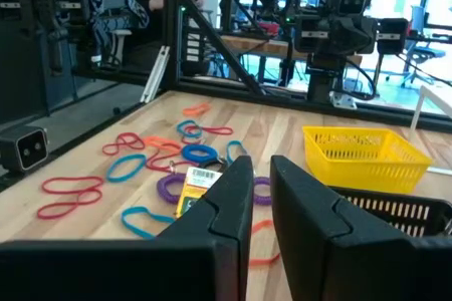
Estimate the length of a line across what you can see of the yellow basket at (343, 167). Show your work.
True size ≈ 16.1 cm
Edge pixels: (306, 151), (428, 165)
Size in pixels = √((428 − 306)² + (165 − 151)²) = 123 px
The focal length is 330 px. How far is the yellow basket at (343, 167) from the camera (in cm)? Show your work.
Depth = focal length × true size ÷ size in pixels = 330 × 16.1 ÷ 123 = 43.2 cm
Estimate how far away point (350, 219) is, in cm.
6.5
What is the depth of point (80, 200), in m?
0.380
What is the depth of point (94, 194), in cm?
39.3
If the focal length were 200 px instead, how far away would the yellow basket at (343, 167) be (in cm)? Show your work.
Depth = focal length × true size ÷ size in pixels = 200 × 16.1 ÷ 123 = 26.2 cm
